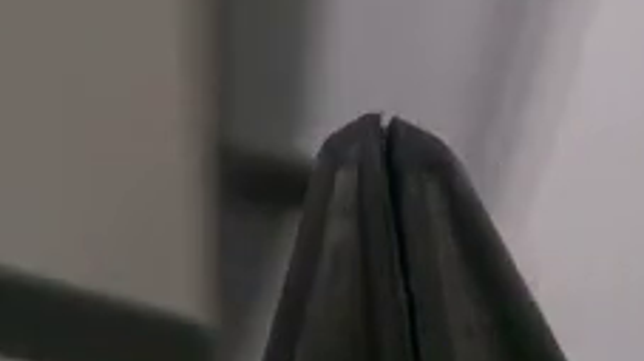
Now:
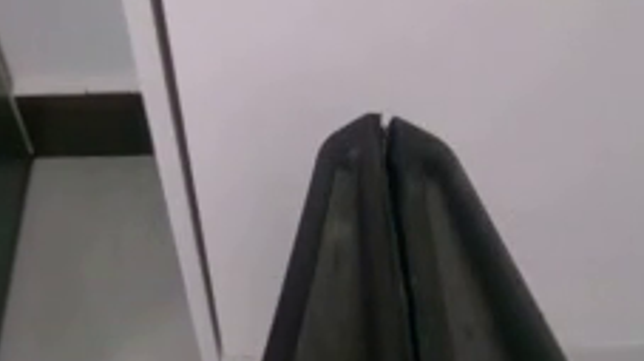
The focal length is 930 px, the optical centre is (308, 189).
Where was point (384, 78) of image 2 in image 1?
out of view
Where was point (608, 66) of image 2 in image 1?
out of view
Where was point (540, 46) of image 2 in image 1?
out of view
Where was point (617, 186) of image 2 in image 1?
out of view
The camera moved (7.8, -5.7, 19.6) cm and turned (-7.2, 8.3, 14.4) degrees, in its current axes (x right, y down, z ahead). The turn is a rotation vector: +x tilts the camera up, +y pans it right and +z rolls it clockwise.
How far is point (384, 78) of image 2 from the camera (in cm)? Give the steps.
Match in image 1: out of view, so can't triangulate
Estimated depth ≈ 36.9 cm
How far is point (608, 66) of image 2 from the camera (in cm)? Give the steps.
Match in image 1: out of view, so can't triangulate
Estimated depth ≈ 36.9 cm
